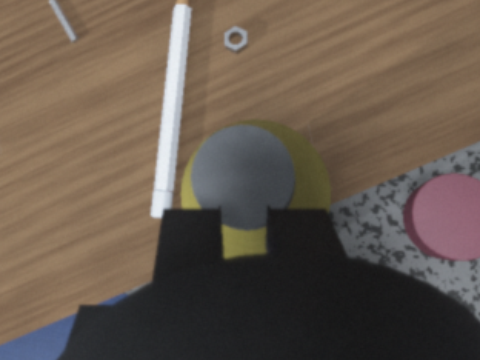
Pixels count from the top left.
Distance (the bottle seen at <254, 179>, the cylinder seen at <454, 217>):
13.4 cm
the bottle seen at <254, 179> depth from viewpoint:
14.7 cm
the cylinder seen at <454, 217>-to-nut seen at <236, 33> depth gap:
4.4 cm
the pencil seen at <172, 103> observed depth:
27.8 cm
